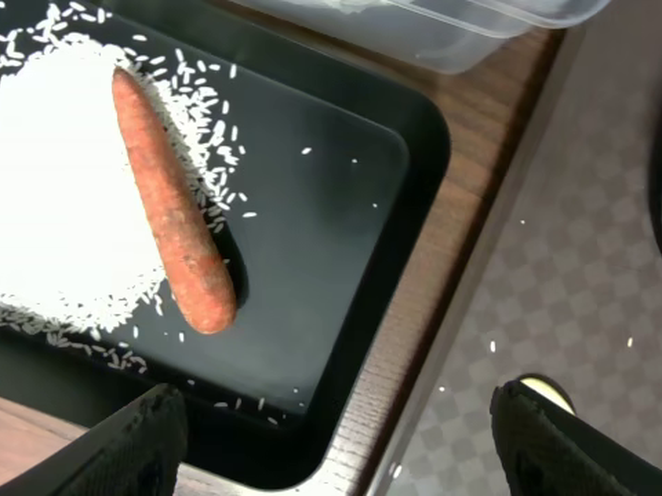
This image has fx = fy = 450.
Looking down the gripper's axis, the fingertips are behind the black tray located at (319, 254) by 133 mm.
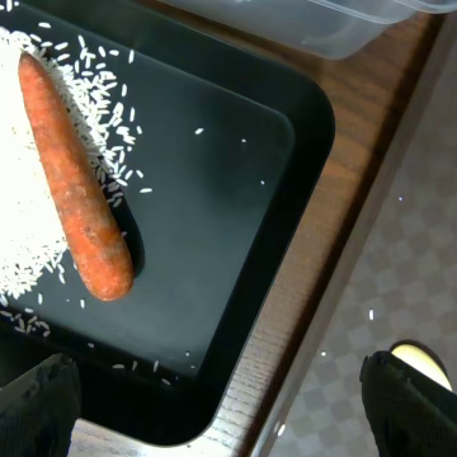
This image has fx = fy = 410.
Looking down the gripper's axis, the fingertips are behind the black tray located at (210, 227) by 132 mm.
